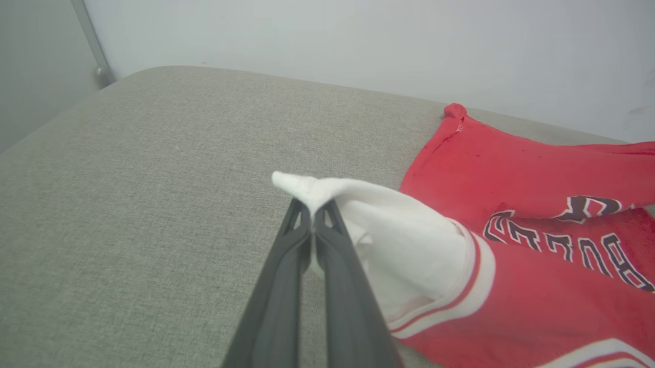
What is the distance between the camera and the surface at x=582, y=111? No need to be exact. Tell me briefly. Somewhere near 25 inches.
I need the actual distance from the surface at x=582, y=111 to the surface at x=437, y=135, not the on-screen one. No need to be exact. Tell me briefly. Roughly 24 inches.
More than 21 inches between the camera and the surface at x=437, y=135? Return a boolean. False
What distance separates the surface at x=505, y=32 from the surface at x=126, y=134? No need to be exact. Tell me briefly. About 28 inches.
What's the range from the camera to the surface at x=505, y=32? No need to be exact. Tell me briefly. 21 inches or so.
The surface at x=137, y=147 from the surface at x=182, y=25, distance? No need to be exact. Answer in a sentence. I'd say 19 inches.
